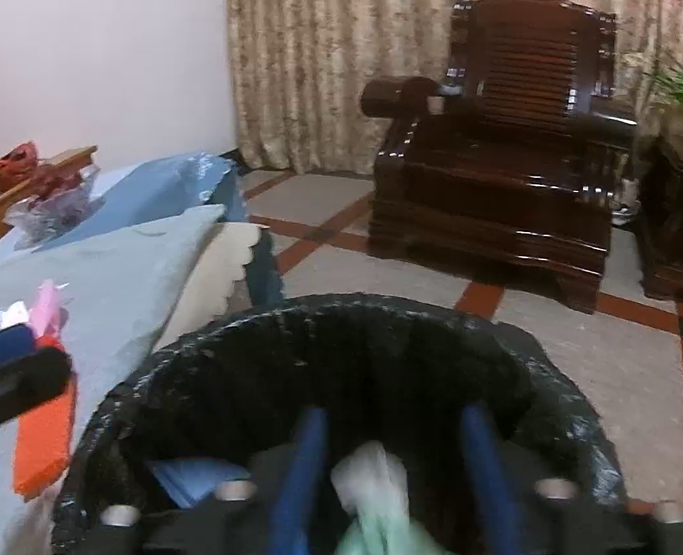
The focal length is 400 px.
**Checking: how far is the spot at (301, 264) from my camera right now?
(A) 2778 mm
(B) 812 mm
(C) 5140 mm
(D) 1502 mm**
(D)

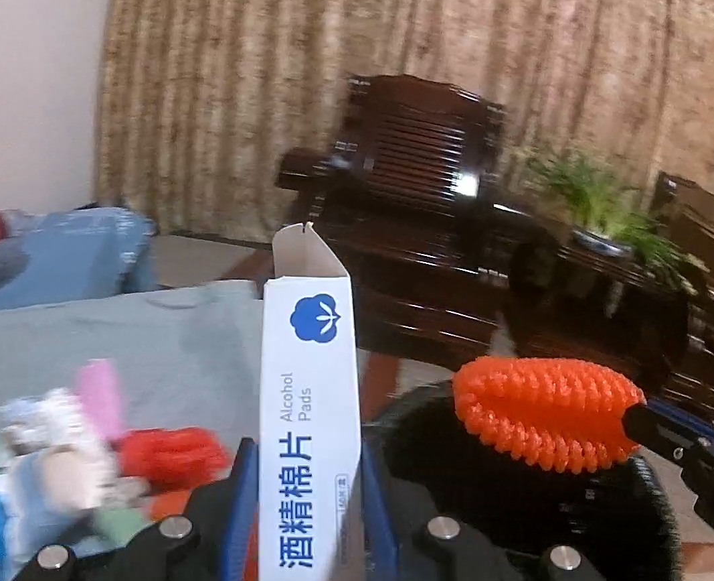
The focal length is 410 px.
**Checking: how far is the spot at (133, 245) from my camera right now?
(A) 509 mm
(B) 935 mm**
(B)

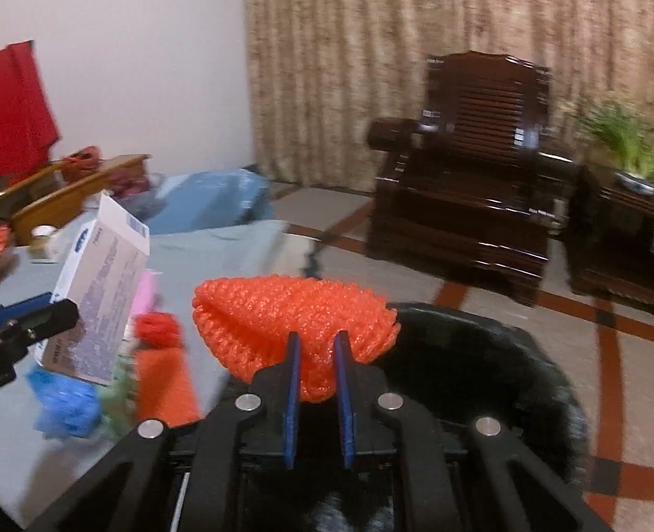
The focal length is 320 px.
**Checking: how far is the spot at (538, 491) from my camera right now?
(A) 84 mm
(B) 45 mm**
(B)

